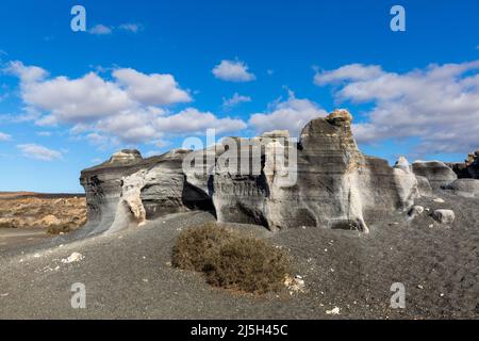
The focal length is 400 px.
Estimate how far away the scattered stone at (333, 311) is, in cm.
930.5
